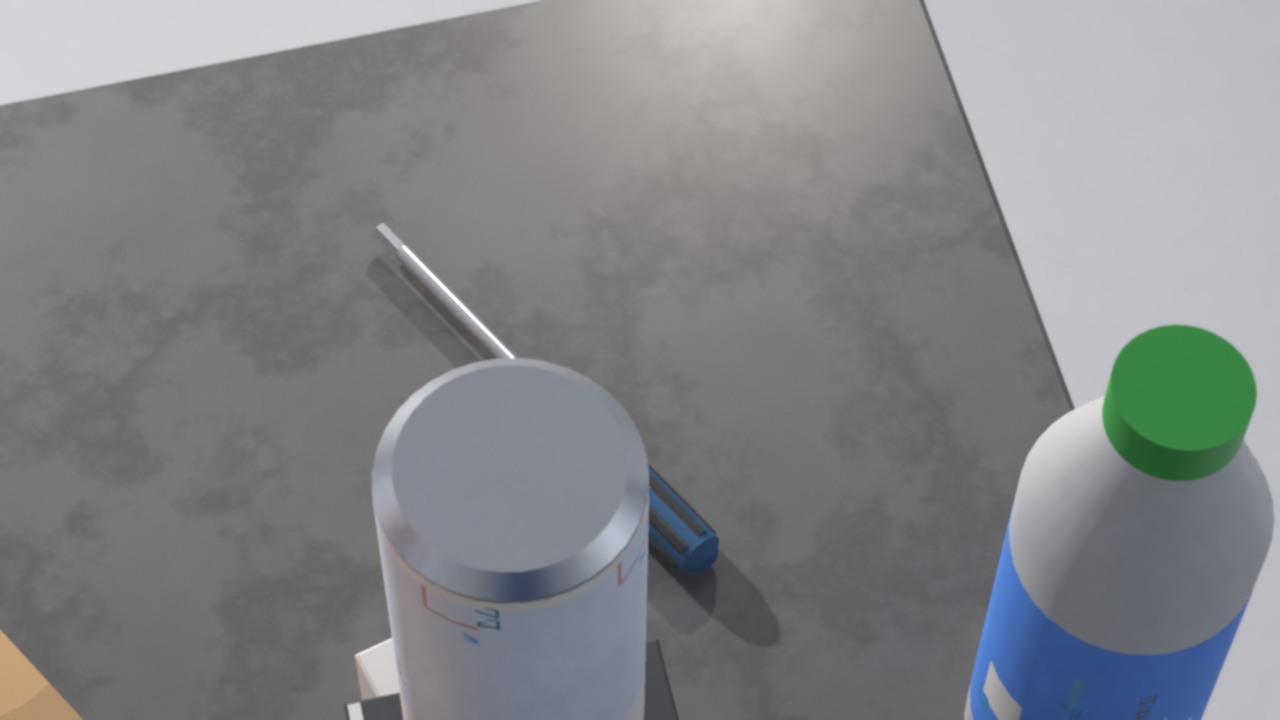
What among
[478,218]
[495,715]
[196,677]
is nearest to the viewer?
[495,715]

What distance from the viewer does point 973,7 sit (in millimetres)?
1960

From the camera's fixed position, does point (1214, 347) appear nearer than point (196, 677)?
Yes

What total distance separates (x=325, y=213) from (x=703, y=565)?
154mm

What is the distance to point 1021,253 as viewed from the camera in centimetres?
186.4

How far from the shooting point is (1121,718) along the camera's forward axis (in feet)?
2.311

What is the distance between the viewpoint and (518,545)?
1.887ft

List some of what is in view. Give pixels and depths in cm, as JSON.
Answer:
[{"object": "can", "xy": [515, 546], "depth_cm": 57.5}]

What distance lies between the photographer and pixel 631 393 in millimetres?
826

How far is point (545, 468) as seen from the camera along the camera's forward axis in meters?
0.584

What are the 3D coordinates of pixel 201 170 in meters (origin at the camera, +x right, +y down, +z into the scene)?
(-0.123, -0.053, 0.862)

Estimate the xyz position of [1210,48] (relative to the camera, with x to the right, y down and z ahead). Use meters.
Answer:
(0.361, -0.197, 1.944)

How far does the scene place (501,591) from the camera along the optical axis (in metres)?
0.573

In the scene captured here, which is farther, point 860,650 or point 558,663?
point 860,650

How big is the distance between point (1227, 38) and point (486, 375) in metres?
1.428

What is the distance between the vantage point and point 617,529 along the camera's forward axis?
579 mm

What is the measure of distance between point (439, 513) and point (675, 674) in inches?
8.53

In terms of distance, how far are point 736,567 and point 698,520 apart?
17 millimetres
